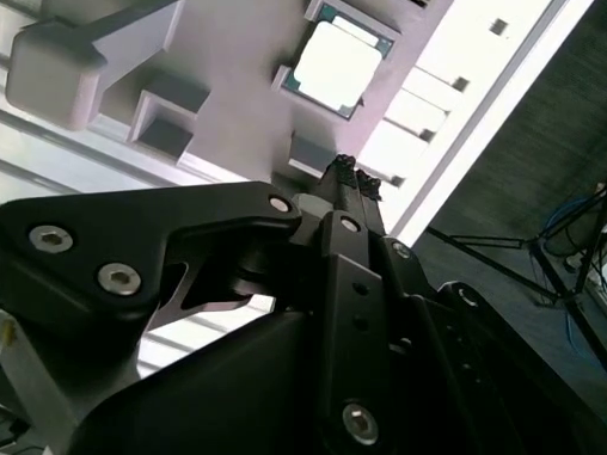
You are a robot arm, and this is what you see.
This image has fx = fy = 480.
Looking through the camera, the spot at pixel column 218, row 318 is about 0.424 metres away.
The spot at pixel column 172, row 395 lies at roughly 0.063 metres from the camera.
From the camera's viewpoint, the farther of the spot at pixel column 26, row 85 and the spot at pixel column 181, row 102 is the spot at pixel column 181, row 102.
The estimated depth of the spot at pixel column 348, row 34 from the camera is 0.271 metres.
